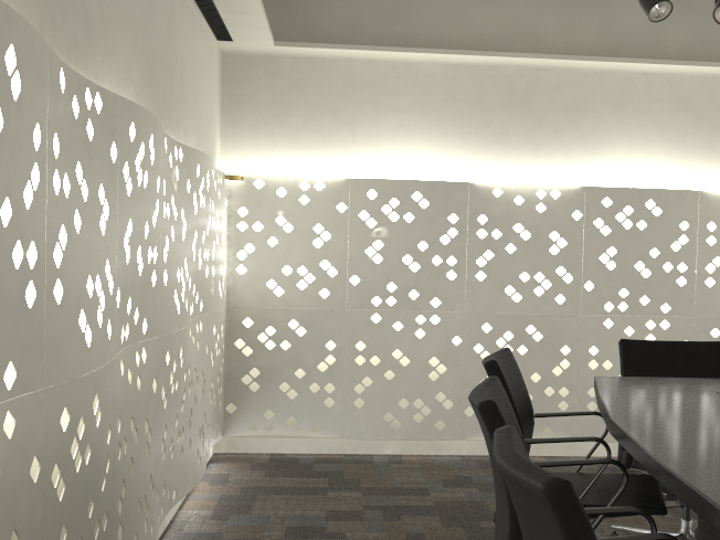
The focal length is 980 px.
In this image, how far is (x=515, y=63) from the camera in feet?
16.2

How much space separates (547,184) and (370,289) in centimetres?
104

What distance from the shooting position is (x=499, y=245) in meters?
4.91

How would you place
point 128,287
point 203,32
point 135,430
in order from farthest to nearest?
point 203,32, point 135,430, point 128,287

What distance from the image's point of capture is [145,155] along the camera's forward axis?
2758mm

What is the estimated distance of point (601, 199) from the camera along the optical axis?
4907 mm

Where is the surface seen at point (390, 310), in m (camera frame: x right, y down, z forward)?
(0.15, 0.21, 4.92)

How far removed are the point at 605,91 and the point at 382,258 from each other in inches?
57.2

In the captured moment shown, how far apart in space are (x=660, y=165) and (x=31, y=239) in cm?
393

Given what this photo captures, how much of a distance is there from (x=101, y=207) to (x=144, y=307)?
640 mm

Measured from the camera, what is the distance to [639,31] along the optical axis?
505 cm

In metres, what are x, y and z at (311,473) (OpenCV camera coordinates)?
(-0.22, 0.95, 4.60)

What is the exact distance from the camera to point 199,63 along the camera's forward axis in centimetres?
425

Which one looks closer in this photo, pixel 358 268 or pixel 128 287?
pixel 128 287

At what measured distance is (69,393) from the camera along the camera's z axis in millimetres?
2034

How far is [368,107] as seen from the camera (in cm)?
503

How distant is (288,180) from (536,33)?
1.49 metres

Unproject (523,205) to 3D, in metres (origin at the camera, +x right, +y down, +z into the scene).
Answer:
(0.83, -0.32, 4.92)

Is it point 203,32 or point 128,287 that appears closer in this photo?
point 128,287

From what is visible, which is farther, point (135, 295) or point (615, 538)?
point (135, 295)

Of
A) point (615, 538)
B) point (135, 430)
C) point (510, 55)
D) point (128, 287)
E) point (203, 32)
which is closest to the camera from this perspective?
point (615, 538)

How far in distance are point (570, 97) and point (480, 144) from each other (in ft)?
1.73

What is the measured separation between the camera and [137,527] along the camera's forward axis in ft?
9.06
